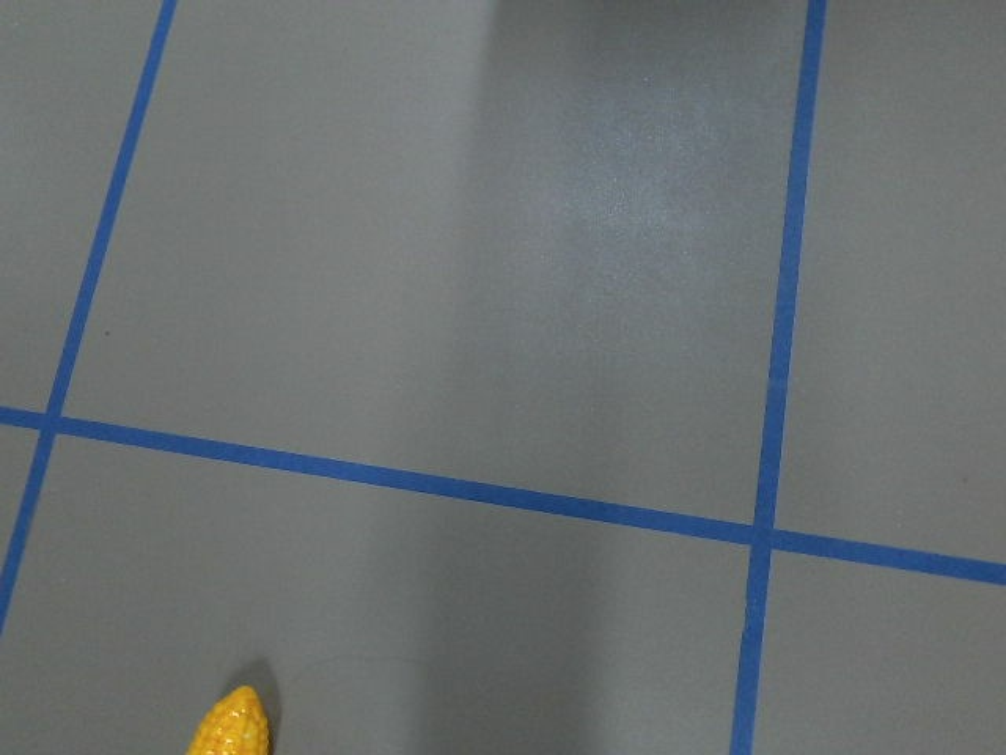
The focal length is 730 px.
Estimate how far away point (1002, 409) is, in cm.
36.4
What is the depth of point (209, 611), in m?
0.391
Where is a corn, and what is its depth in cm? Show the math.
Location: (236, 727)
Endpoints: (201, 720), (266, 720)
Size in pixels = 266 − 201 = 65 px
Actual size ≈ 3.1 cm
Distance from the camera = focal length × actual size / size in pixels = 730 × 3.1 / 65 = 34.8 cm
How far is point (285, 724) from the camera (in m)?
0.375
